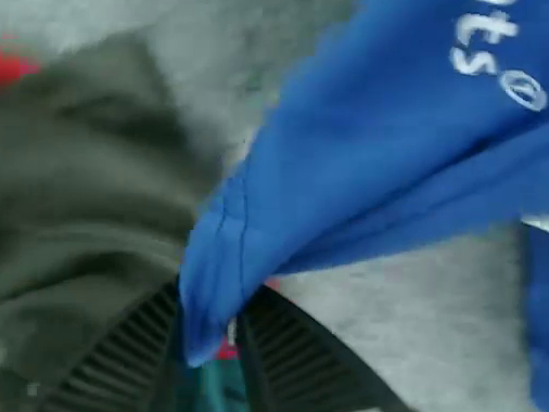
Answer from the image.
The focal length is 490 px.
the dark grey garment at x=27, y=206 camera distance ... 139 mm
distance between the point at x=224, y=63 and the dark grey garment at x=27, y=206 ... 81 mm
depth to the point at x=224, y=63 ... 171 mm
